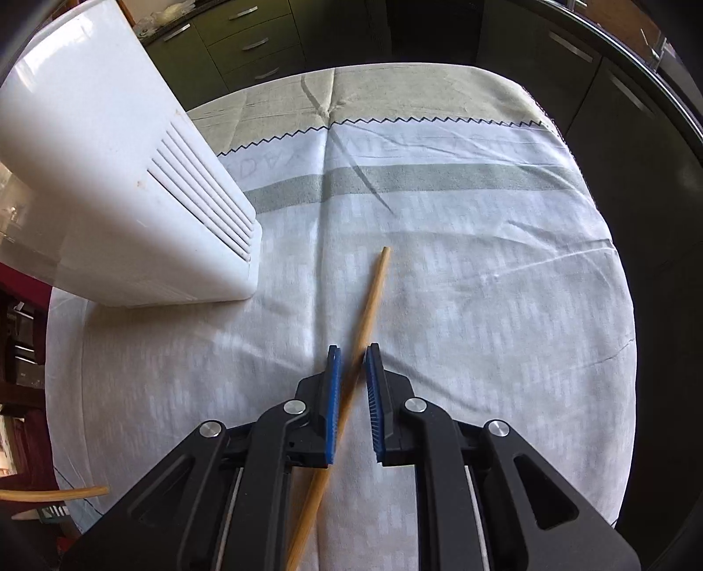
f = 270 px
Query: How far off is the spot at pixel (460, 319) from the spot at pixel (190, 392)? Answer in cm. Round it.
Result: 16 cm.
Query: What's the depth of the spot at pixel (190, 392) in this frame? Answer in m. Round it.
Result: 0.13 m.
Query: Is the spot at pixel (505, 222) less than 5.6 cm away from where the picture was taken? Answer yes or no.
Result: No.
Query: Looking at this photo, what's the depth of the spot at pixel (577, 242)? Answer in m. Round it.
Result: 0.13 m.
